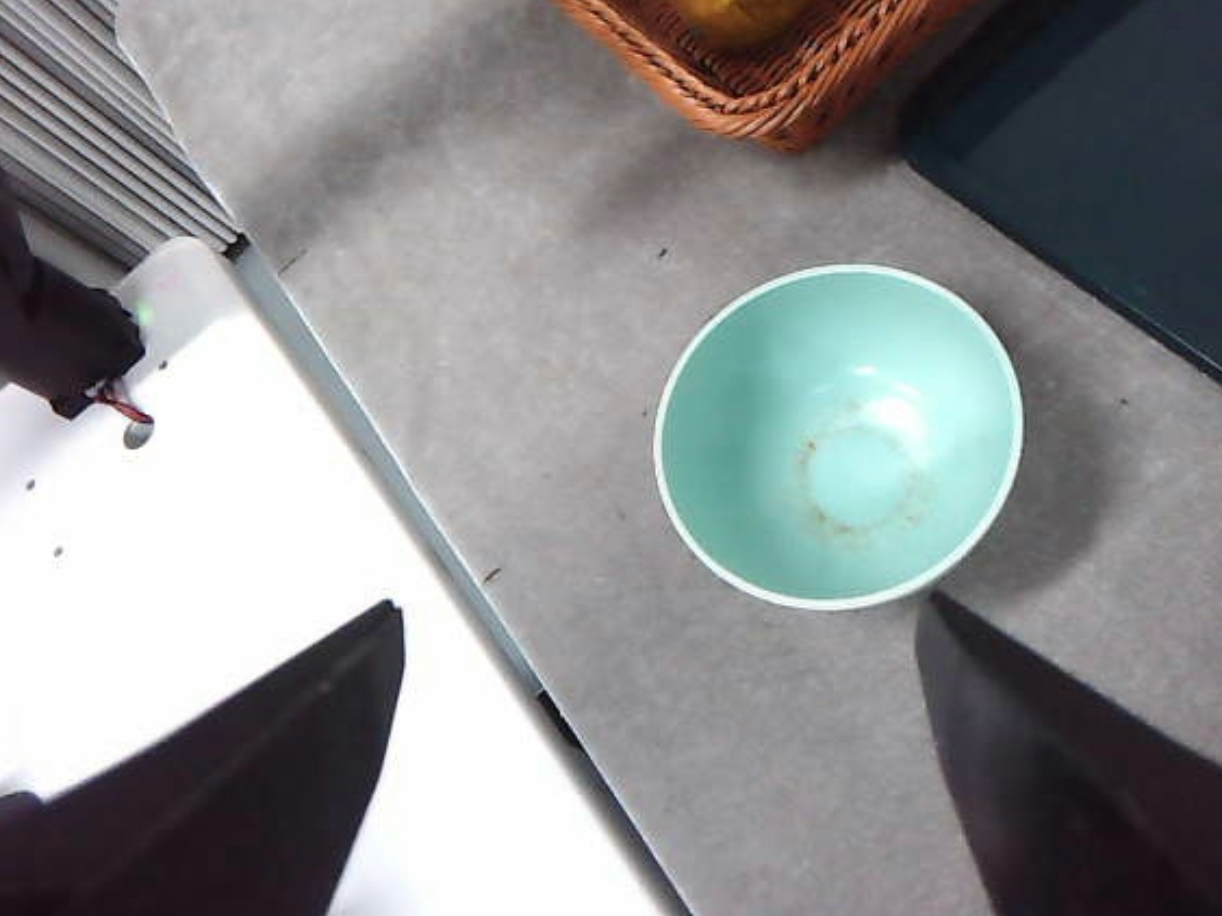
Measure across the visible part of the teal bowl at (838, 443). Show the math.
True span ~ 12.0 cm
Opposite edges: (654, 437), (1021, 437)
Span in the image = 1021 - 654 = 367 px
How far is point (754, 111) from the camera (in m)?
0.37
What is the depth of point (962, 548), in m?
0.29
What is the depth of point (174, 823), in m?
0.07
